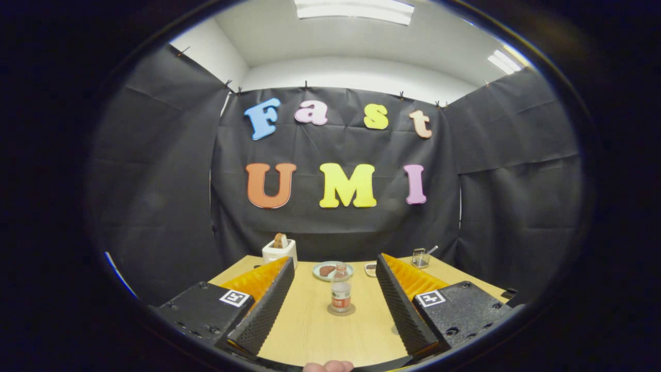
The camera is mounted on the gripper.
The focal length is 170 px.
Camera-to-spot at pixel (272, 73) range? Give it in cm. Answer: From where the picture was taken, the spot at pixel (272, 73) is about 114 cm away.
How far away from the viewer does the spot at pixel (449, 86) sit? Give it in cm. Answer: Relative to the camera, the spot at pixel (449, 86) sits at a depth of 133 cm.
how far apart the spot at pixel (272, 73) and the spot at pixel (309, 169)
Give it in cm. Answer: As the crow flies, the spot at pixel (272, 73) to the spot at pixel (309, 169) is 124 cm.
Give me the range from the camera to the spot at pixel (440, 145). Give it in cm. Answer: Along the camera's viewing axis, the spot at pixel (440, 145) is 116 cm out.
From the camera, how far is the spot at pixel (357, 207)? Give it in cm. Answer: The z-distance from the camera to the spot at pixel (357, 207) is 100 cm.
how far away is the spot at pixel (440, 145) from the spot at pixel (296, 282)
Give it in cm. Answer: Measured point to point, the spot at pixel (296, 282) and the spot at pixel (440, 145) are 147 cm apart.
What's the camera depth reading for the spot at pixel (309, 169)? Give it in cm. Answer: In this image, the depth of the spot at pixel (309, 169) is roughly 102 cm.
